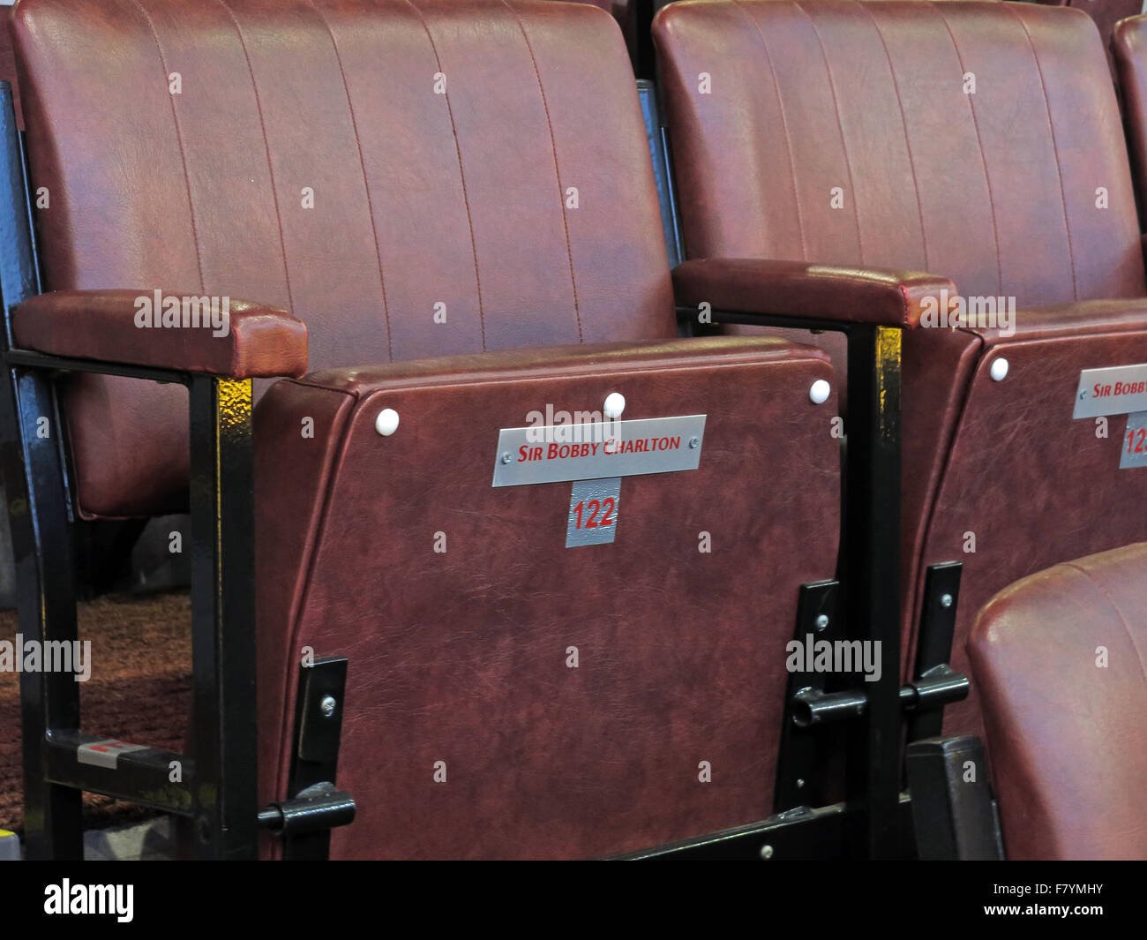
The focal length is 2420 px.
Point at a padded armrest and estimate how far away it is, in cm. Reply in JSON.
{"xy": [164, 332], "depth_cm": 171.5}
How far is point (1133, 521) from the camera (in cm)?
224.0
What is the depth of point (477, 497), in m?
1.824
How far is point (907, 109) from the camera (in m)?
2.406
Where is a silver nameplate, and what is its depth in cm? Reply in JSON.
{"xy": [597, 449], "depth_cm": 185.9}
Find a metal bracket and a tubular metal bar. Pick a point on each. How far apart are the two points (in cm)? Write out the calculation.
Metal bracket: at (805, 705), depth ≈ 204.0 cm
Tubular metal bar: at (871, 560), depth ≈ 205.8 cm
Offset in the image plane ≈ 13.4 cm
Depth offset = 205.8 - 204.0 = 1.8 cm
Distance = √(offset in the image plane² + depth offset²) = √(13.4² + 1.8²) = 13.5 cm
